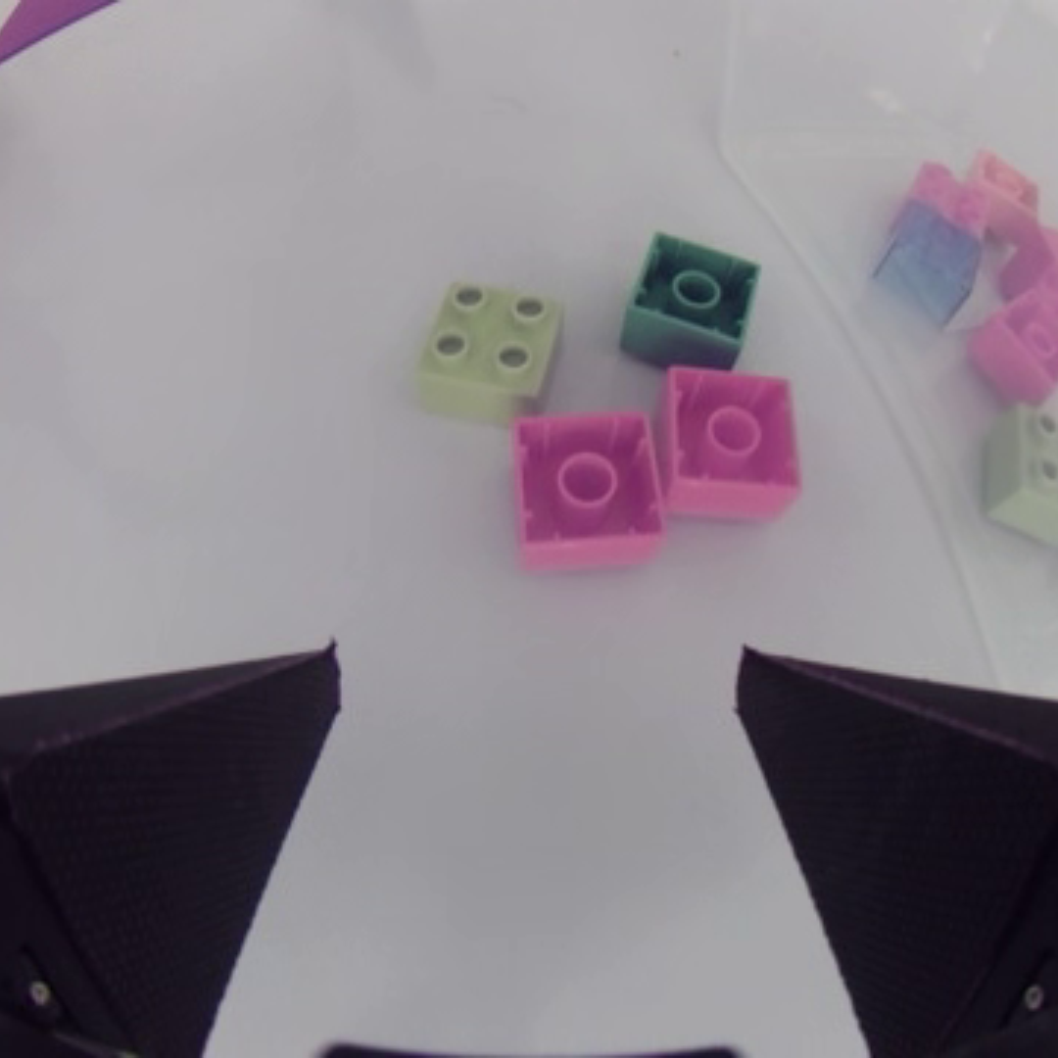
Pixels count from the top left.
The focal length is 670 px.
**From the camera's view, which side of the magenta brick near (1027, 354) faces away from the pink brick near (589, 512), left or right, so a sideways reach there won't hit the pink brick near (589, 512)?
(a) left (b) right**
(b)

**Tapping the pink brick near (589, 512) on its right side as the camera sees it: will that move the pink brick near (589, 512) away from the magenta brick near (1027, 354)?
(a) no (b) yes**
(b)

